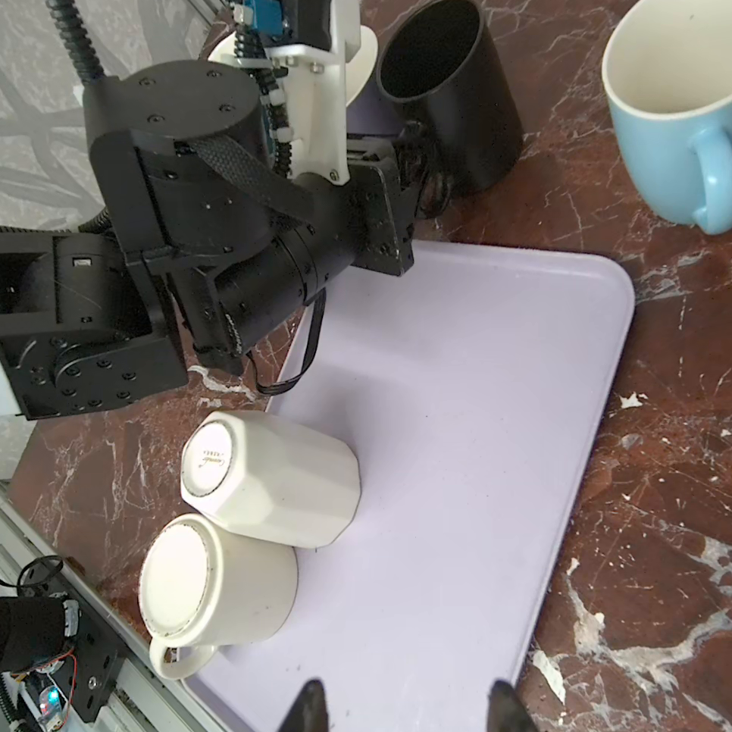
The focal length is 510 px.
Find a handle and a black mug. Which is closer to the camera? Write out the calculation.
Handle: pixel (718, 211), depth ≈ 24.0 cm
Black mug: pixel (481, 120), depth ≈ 36.1 cm
Depths: 24.0 < 36.1
Closer: handle
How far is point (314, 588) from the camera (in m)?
0.39
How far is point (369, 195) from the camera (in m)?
0.29
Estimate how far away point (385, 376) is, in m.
0.41
